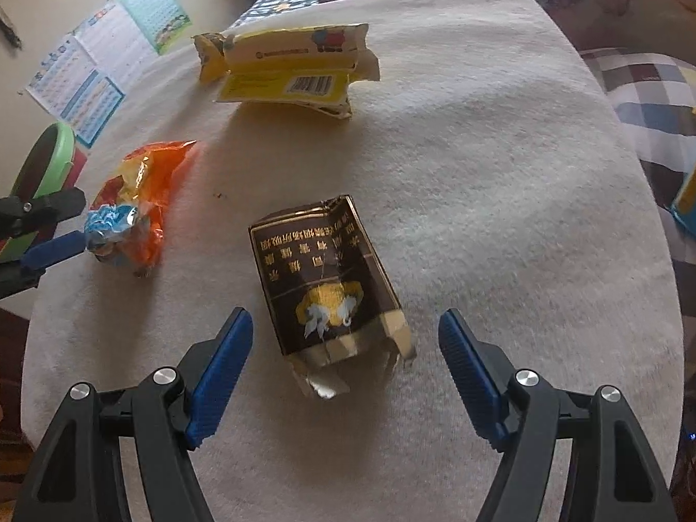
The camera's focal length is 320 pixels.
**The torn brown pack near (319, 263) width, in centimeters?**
My estimate is 5.1 cm.

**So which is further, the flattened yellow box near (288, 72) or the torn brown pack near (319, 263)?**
The flattened yellow box is further.

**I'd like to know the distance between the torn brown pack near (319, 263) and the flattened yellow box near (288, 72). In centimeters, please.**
I'd say 14.0 cm.

